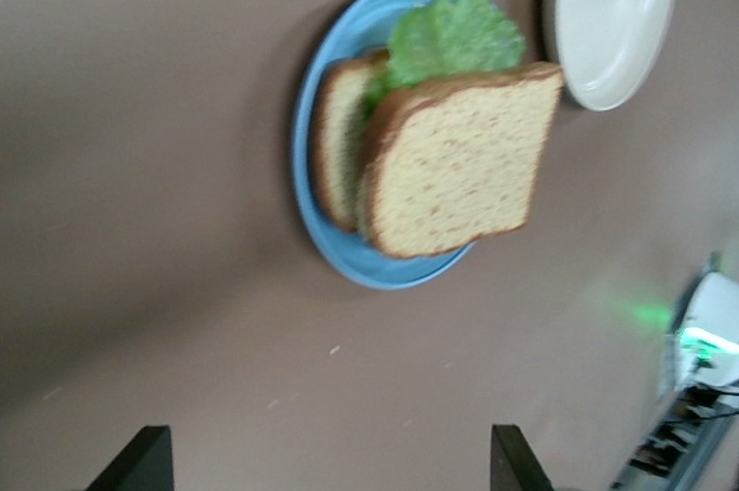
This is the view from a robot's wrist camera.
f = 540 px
Along the approach axis only, how far from the fingertips to the plate at 361,29? (Unit: cm) Reply in plain English.
16.1 cm or so.
Please say whether the lettuce lies to the right of the robot's hand. Yes or no?
yes
How far laterally do the gripper fingers have to travel to be aligned with the slice at 454,142? (Unit: cm) Reply in plain English.
Approximately 6.0 cm right.
